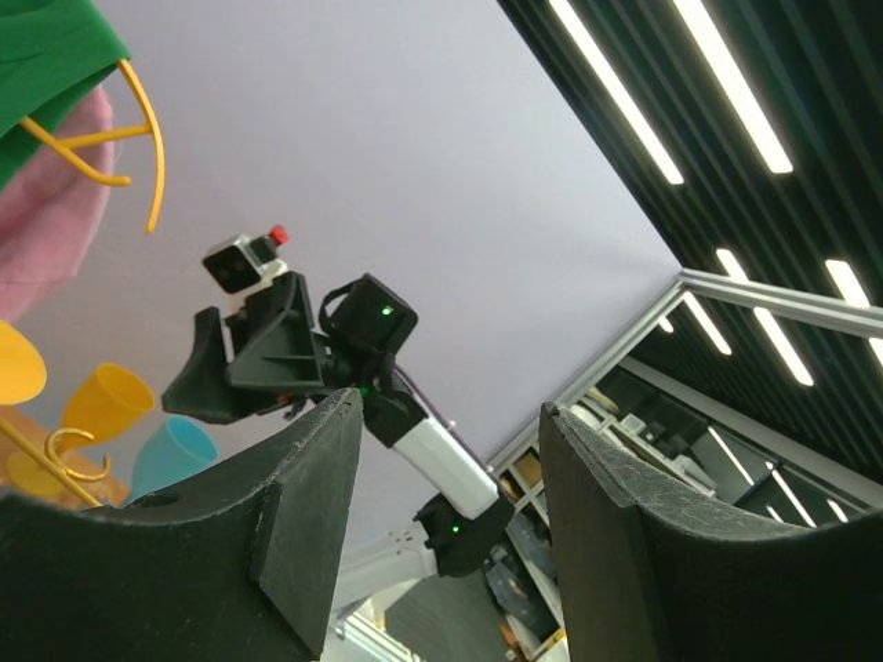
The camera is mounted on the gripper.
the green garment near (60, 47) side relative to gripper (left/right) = left
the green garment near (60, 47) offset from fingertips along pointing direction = 10.2 inches
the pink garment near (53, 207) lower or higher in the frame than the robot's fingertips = higher
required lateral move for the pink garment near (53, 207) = left
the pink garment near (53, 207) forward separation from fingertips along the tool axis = 8.8 inches
